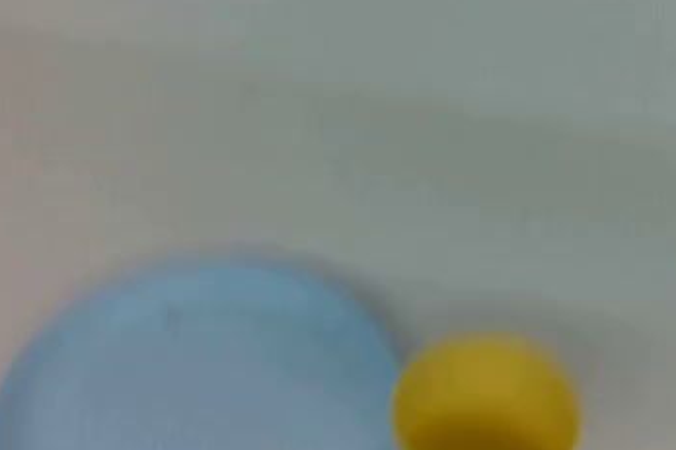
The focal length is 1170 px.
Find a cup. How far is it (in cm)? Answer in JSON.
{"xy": [486, 408], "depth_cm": 53.8}
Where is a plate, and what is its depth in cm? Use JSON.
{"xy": [199, 408], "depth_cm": 55.7}
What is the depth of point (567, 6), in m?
0.657
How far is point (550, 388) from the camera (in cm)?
51.0
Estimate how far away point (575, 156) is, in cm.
68.5
